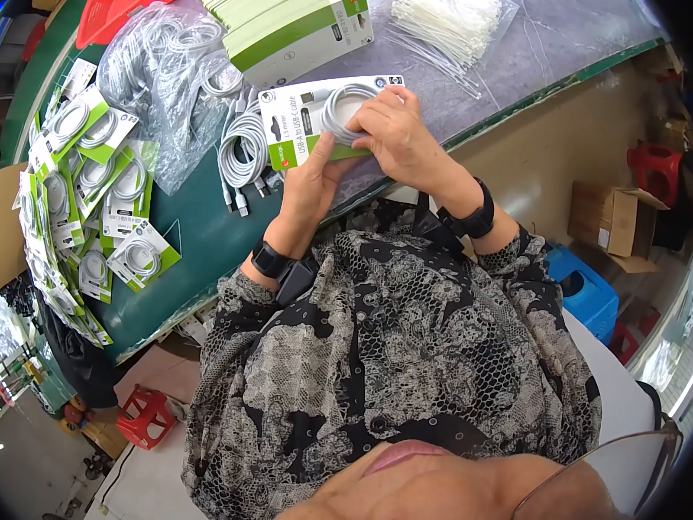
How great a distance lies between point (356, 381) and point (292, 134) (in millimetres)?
264

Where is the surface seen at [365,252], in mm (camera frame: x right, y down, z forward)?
(23, -9, 310)

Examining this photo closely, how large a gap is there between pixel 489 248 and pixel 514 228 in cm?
4.3

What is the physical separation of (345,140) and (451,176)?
125mm

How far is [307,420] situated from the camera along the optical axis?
17.1 cm

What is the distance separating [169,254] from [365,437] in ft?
1.40

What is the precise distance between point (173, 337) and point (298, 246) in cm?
94.1

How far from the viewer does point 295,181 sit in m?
0.29

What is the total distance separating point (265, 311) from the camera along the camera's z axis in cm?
34.7

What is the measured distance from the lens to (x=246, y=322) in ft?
1.09

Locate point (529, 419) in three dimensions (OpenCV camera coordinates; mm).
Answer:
(142, 121, 139)

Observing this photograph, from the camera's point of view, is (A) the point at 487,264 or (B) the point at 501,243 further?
(A) the point at 487,264

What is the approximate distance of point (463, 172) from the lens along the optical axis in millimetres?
263

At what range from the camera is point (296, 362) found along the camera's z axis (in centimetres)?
20.9

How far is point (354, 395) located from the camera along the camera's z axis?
18.1 centimetres

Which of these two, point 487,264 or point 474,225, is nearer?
point 474,225

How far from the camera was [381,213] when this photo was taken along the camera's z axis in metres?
0.43

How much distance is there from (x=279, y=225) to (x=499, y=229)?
0.27m

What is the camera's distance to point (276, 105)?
0.26m

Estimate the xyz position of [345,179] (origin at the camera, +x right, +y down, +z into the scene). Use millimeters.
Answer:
(0, -111, 358)
